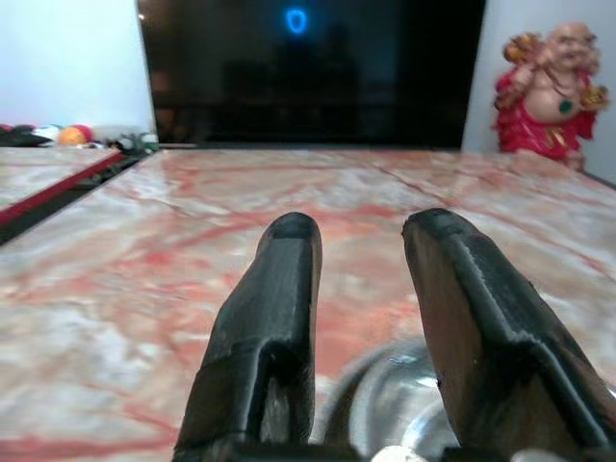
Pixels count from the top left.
Query: Could you estimate how far the spot at pixel (x=519, y=176) is from the camera?
Result: roughly 72.4 cm
Query: Which lies at a shorter distance from the camera: the spot at pixel (x=304, y=152) or the spot at pixel (x=202, y=192)?
Result: the spot at pixel (x=202, y=192)
Query: In this image, which is closer: the spot at pixel (x=333, y=210) or the spot at pixel (x=511, y=77)?
Result: the spot at pixel (x=333, y=210)
